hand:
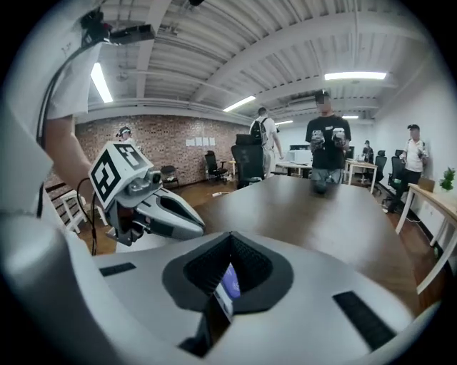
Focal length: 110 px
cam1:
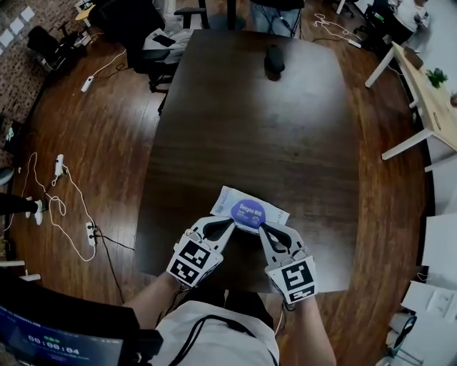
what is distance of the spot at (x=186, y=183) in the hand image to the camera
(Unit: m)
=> 3.59 m
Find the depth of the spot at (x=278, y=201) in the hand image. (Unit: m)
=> 0.50 m
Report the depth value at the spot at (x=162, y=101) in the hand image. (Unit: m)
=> 2.36 m
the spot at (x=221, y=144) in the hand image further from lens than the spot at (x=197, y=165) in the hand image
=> Yes
